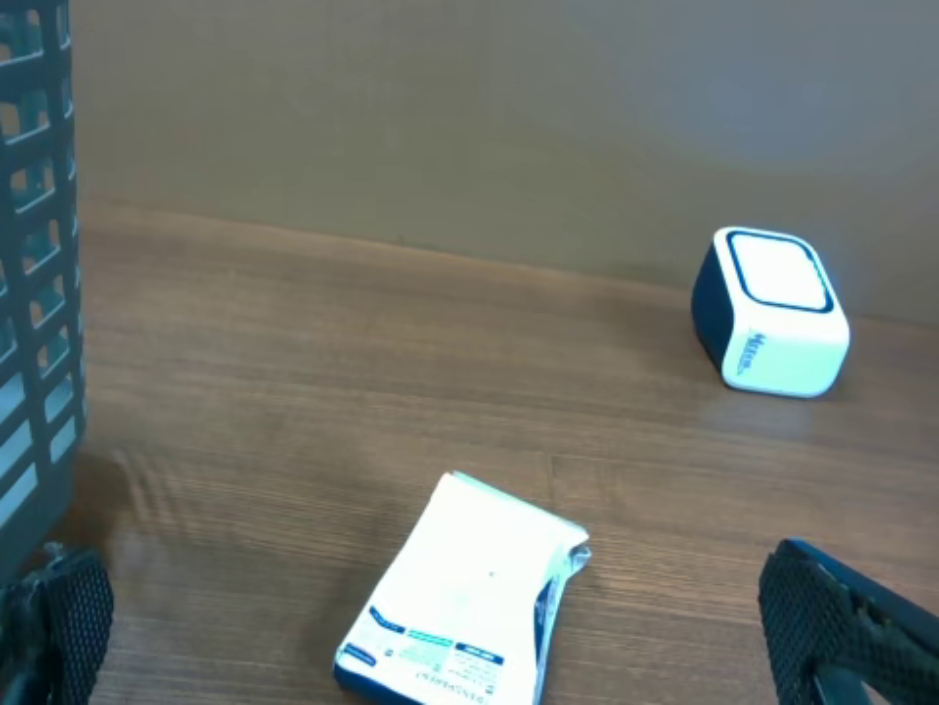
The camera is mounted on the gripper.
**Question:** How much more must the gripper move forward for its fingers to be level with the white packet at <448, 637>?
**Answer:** 0.105 meters

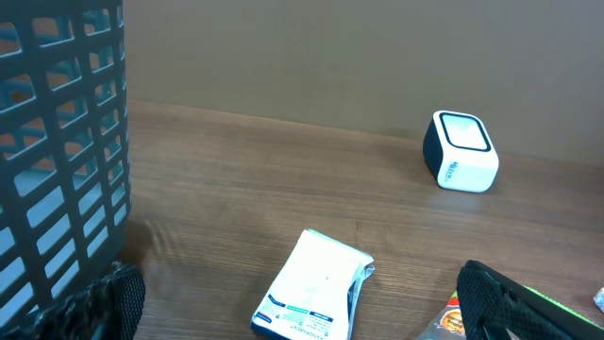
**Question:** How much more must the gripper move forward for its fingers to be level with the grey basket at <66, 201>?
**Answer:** 0.093 meters

